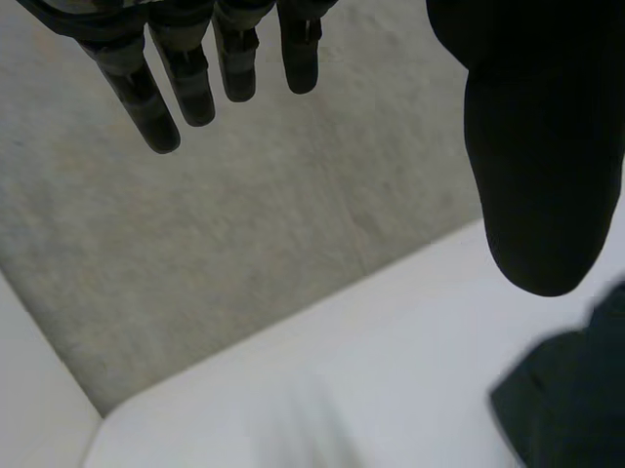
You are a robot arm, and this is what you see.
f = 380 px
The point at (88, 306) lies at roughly 66.2 cm from the camera.
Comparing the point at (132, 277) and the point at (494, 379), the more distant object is the point at (132, 277).
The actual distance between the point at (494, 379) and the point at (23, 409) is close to 62.4 cm.
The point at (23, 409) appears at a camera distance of 52.7 cm.
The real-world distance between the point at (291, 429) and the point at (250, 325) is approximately 27.5 cm.
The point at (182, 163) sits 65.5 cm from the camera.
